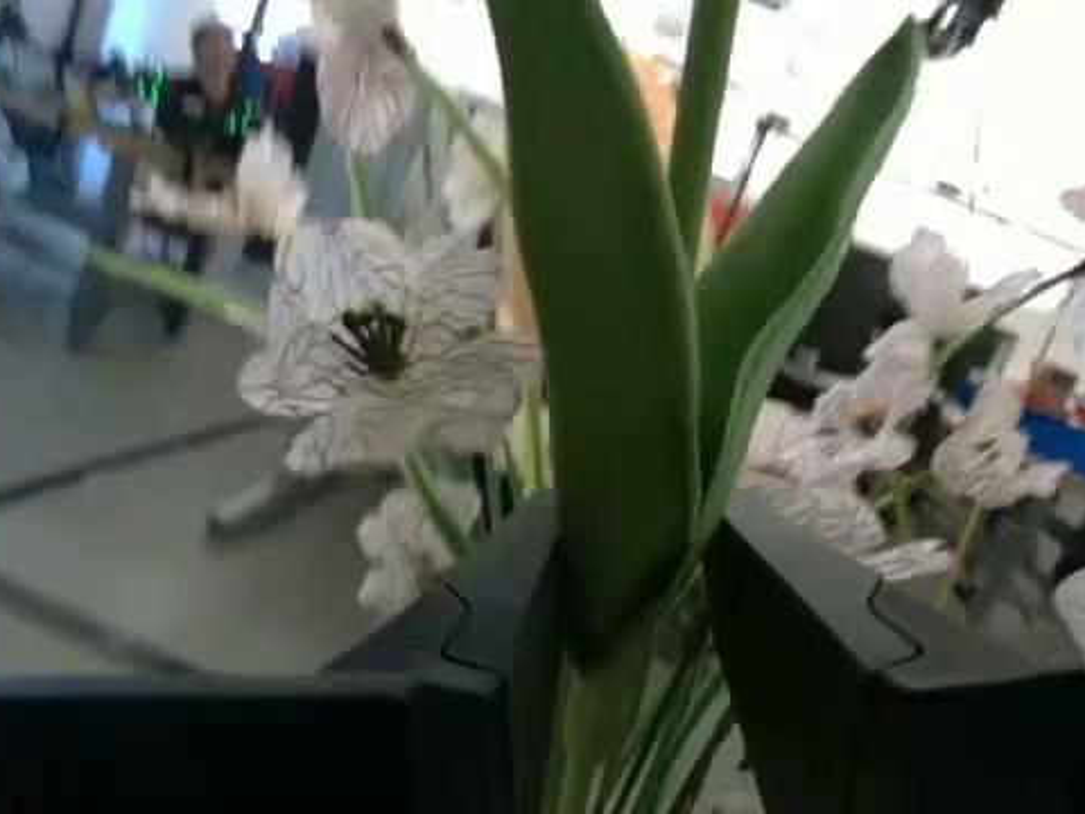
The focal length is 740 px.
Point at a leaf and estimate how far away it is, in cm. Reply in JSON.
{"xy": [609, 274], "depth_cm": 8.2}
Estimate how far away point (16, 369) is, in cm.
246.4
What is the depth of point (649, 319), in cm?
8.3
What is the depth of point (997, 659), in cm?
6.0
